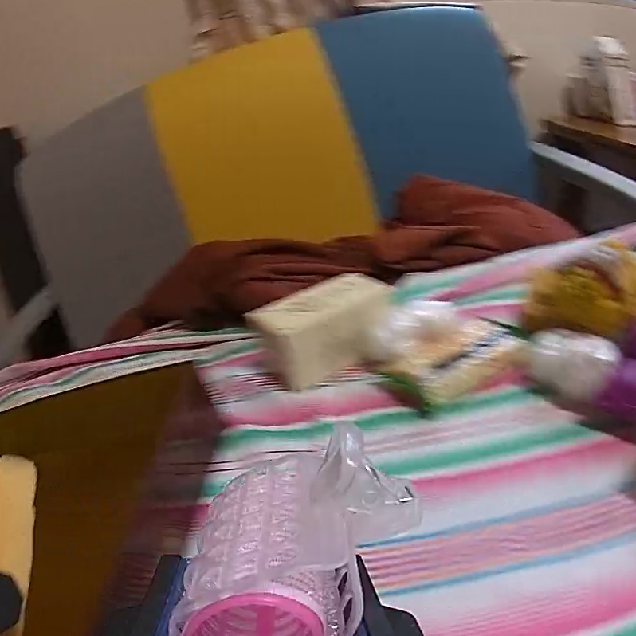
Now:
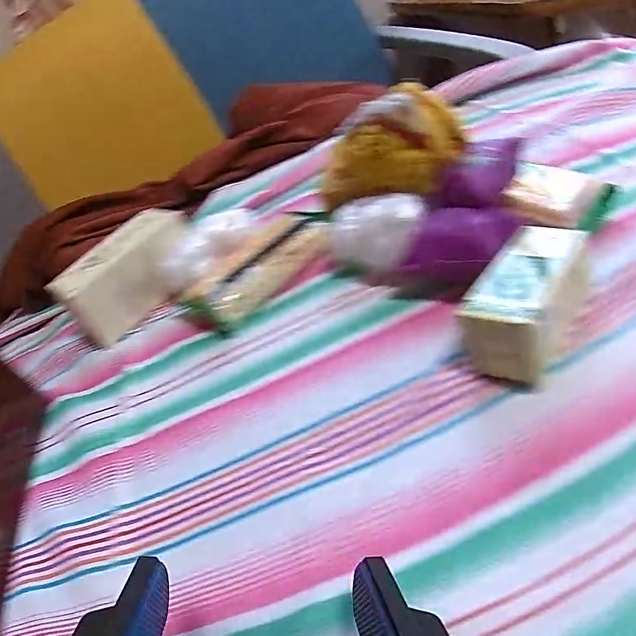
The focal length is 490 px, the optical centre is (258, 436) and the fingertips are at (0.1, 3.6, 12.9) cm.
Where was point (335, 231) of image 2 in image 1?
[535, 352]
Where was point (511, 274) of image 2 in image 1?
out of view
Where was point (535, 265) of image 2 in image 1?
out of view
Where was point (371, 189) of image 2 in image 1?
[570, 323]
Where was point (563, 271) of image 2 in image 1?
out of view
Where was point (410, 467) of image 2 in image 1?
[588, 569]
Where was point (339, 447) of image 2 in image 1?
[534, 540]
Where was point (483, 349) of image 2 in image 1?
out of view
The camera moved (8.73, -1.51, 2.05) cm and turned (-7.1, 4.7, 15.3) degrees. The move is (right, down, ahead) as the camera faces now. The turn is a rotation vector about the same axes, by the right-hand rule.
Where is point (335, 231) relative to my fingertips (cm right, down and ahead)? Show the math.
Same point in image 1: (535, 352)
Lens distortion: too large to triangulate
Estimated depth: about 25.1 cm
Right of the camera: about 4.2 cm
Down from the camera: about -11.3 cm
From the fingertips = (right, down, depth) - fingertips = (4.2, -11.3, 25.1) - (0.1, 3.6, 12.9) = (4.1, -14.9, 12.2) cm
Between the fingers? no
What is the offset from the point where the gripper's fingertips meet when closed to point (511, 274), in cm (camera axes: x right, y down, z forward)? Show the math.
Same point in image 1: out of view, so can't triangulate
Estimated depth: about 16.6 cm
Right of the camera: about 9.9 cm
Down from the camera: about -6.4 cm
From the fingertips = (right, down, depth) - fingertips = (9.9, -6.4, 16.6) - (0.1, 3.6, 12.9) = (9.8, -10.0, 3.7) cm
Between the fingers? no
